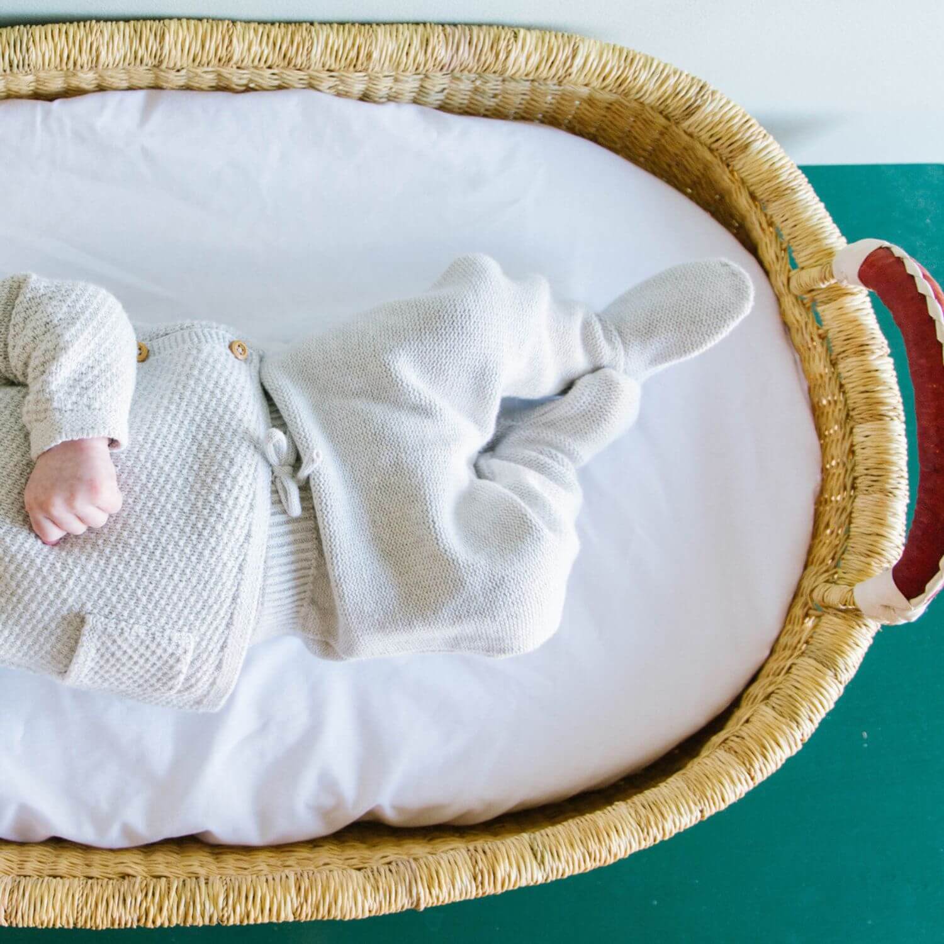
physical length of the sweater pocket at pixel column 129, row 659: 5.8 centimetres
the sweater pocket at pixel column 129, row 659 depth value: 71.9 centimetres
